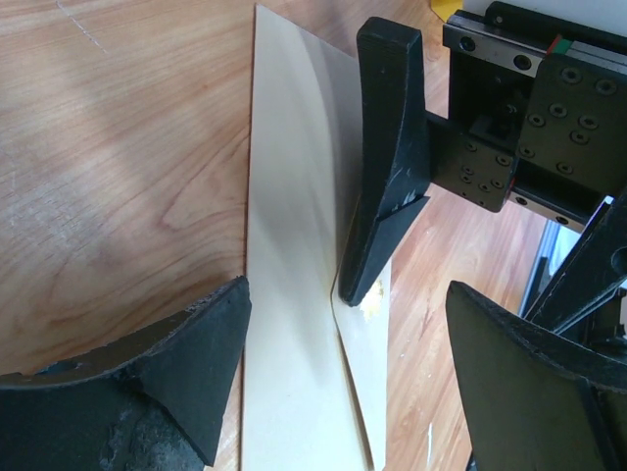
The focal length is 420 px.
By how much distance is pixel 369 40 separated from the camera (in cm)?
14.3

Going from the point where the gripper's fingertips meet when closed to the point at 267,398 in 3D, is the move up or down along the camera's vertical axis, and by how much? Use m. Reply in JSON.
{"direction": "down", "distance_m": 0.047}

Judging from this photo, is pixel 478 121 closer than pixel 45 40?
No

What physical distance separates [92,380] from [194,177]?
82 mm

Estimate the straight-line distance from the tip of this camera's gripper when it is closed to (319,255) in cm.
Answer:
4.4

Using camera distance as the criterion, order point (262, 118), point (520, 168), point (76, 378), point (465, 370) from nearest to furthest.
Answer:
point (76, 378) → point (465, 370) → point (262, 118) → point (520, 168)

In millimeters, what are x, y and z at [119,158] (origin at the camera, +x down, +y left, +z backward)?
(-21, 52, -119)

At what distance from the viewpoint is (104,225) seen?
117 millimetres

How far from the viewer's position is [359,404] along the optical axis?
0.226 metres

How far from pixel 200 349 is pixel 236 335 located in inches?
1.33

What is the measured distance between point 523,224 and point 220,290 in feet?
1.603

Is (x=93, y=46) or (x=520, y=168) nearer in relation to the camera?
(x=93, y=46)

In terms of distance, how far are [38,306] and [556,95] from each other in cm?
15.6

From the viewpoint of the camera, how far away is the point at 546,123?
137 millimetres

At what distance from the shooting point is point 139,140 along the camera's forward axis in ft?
0.404

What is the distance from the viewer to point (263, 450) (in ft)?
0.560

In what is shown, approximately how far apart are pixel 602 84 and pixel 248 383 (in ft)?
0.504

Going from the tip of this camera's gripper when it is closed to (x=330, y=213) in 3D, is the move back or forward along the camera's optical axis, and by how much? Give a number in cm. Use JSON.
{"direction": "forward", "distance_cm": 4.6}

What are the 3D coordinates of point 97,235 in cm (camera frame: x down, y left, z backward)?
(0.0, 5.7, -11.6)

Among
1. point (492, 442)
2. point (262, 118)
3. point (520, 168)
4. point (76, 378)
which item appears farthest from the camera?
point (520, 168)

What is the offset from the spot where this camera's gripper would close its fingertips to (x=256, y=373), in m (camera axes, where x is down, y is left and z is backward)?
(0.034, 0.033, -0.016)

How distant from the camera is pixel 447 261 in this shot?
31.4cm

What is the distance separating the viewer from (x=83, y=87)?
0.111 m

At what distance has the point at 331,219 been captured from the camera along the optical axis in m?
0.196

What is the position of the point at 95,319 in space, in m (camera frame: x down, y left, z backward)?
(0.022, 0.058, -0.117)

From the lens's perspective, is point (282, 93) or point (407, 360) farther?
point (407, 360)

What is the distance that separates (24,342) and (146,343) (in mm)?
37
